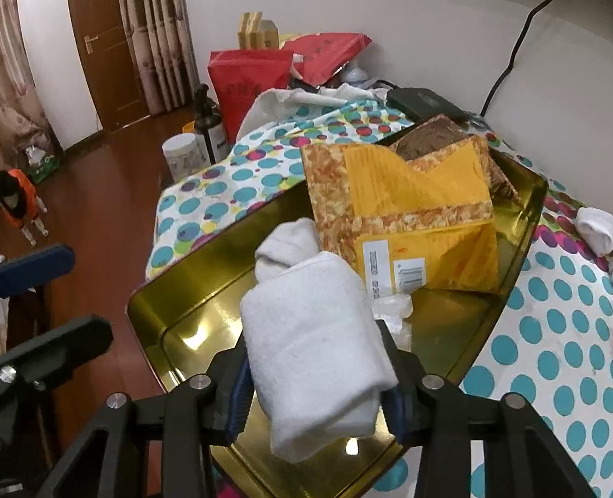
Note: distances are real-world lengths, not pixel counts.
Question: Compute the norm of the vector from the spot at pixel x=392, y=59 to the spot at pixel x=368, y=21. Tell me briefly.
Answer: That's roughly 11.0 centimeters.

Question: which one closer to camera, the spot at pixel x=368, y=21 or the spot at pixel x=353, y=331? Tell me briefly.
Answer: the spot at pixel x=353, y=331

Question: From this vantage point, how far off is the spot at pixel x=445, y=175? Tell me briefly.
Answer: Approximately 17.1 centimeters.

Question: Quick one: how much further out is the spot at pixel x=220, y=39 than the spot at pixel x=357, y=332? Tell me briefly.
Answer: That's about 122.9 centimeters.

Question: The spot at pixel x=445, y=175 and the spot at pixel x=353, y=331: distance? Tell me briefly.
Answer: 14.1 centimeters

